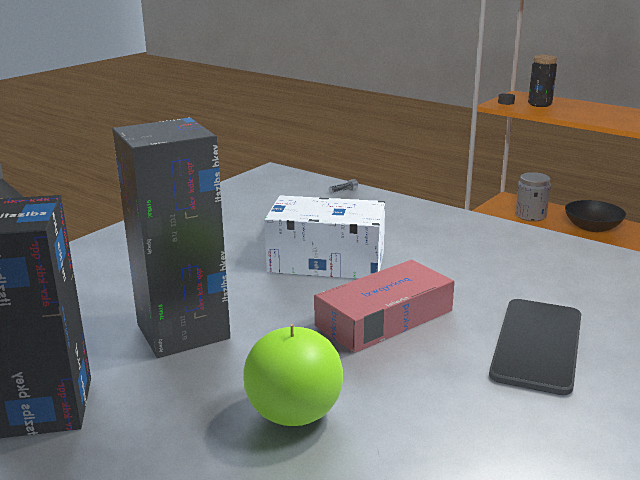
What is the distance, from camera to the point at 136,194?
616 millimetres

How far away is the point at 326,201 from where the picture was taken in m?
0.858

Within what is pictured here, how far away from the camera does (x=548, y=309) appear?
741 millimetres

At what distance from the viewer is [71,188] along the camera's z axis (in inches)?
126.24

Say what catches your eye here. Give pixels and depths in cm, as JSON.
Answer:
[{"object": "box", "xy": [325, 236], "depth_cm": 80.7}]

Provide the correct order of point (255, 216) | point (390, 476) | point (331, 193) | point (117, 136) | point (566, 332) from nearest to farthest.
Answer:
1. point (390, 476)
2. point (117, 136)
3. point (566, 332)
4. point (255, 216)
5. point (331, 193)

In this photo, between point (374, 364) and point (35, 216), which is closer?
point (35, 216)

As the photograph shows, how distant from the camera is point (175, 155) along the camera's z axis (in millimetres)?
616

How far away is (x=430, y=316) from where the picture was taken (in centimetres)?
73.6

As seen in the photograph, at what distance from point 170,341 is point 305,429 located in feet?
0.550

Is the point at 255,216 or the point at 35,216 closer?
the point at 35,216

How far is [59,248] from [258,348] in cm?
17.0

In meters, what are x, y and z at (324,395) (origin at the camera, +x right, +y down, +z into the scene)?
(0.003, 0.119, 0.561)

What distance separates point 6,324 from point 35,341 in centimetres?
2.4

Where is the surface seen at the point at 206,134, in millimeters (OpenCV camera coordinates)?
(-97, -91, 630)

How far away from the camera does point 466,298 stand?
78.0 centimetres

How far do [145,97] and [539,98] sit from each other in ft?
10.961

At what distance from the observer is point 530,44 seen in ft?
13.330
